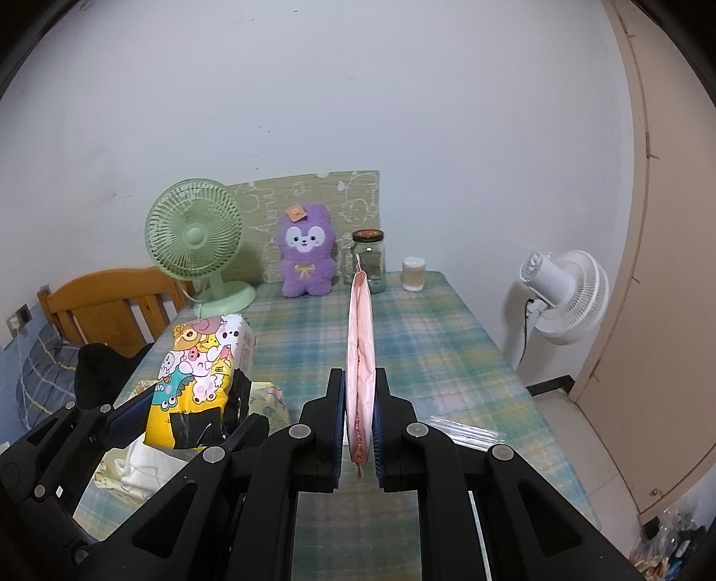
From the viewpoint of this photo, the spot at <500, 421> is 315 mm away.
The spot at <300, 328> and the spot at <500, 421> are 397 mm apart.
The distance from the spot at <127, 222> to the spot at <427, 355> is 896 mm.
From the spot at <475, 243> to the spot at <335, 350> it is 526 mm.
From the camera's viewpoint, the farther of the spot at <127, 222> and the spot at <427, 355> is the spot at <127, 222>.
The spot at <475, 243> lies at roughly 730 mm from the camera.
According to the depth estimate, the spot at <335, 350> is 478 mm from the camera.
